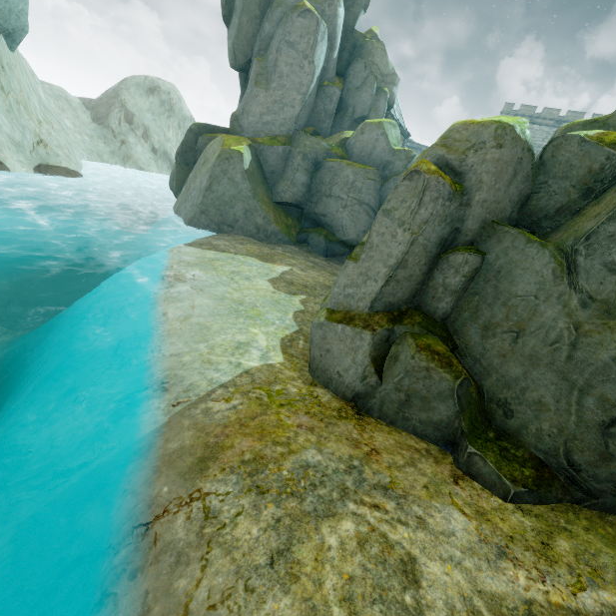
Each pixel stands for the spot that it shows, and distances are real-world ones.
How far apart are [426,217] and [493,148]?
5.15ft

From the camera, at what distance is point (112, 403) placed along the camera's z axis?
614 centimetres

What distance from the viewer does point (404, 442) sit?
5.50 metres

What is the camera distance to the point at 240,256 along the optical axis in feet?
51.4

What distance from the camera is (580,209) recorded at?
5505 mm

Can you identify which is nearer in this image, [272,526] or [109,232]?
[272,526]

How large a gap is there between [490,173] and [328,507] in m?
5.90

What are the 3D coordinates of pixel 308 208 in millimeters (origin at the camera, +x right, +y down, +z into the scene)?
(-2, -6871, 21862)

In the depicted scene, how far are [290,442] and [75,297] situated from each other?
1937 cm

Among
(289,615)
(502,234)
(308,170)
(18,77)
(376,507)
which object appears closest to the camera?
(289,615)

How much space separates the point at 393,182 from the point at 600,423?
18.2 m

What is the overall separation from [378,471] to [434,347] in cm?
225

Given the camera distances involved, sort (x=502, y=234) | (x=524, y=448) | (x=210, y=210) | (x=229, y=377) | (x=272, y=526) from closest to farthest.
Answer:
(x=272, y=526)
(x=524, y=448)
(x=502, y=234)
(x=229, y=377)
(x=210, y=210)

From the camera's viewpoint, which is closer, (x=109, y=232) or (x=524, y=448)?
(x=524, y=448)

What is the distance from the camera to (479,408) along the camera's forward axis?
538cm

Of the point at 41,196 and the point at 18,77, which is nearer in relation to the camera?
the point at 41,196

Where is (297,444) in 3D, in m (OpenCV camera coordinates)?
(-0.17, 2.10, 4.93)

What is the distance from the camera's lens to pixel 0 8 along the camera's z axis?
69.3ft

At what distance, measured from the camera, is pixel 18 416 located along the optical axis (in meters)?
6.51

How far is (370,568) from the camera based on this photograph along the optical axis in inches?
133

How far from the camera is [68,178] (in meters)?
24.3

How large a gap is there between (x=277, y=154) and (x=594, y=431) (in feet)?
69.9

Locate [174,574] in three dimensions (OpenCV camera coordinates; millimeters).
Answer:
(-1455, 2894, 3496)
